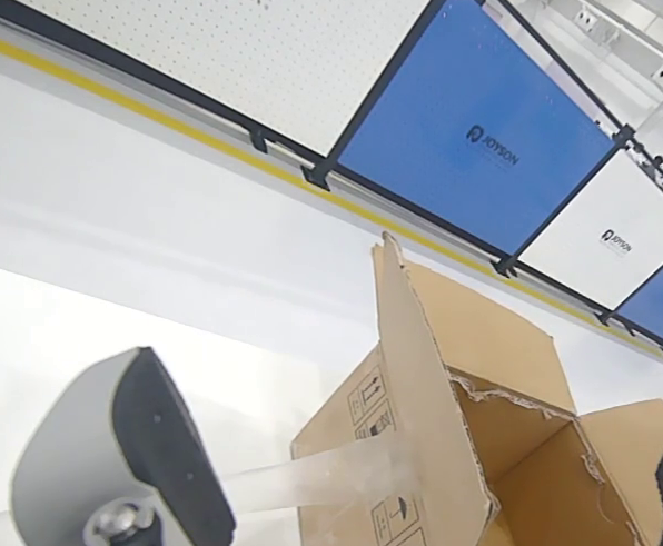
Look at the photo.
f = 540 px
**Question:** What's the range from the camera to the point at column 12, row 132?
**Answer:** 5.8 feet.

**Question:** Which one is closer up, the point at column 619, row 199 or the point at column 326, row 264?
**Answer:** The point at column 326, row 264.

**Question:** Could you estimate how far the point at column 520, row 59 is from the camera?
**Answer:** 8.4 feet.

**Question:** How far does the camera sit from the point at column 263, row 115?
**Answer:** 8.3 feet.

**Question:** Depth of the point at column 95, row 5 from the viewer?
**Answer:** 7.2 feet.

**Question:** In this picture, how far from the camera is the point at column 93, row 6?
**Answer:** 7.2 feet.

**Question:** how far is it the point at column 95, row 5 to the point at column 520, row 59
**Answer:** 5.8 feet.

